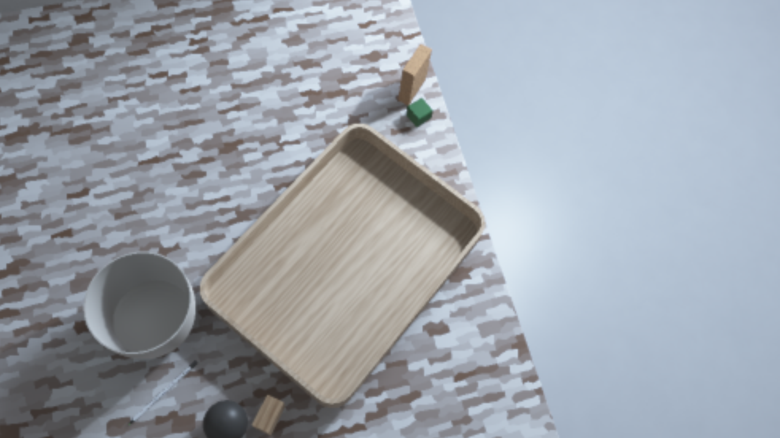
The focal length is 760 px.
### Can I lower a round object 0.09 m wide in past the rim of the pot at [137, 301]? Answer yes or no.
Yes

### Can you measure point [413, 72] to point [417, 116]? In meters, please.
Approx. 0.08 m

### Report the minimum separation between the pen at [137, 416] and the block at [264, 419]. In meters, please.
Approx. 0.12 m

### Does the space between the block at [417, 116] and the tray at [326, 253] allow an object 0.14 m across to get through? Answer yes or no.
No

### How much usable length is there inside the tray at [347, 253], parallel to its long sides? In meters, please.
Approx. 0.37 m

